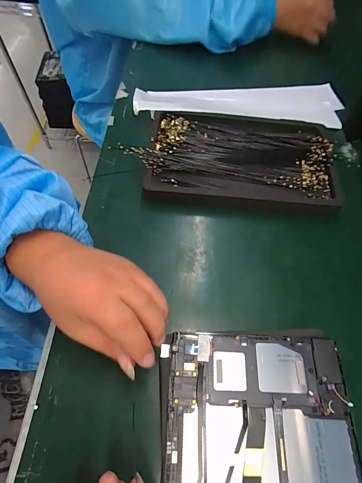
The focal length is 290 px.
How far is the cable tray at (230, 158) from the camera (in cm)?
38.1
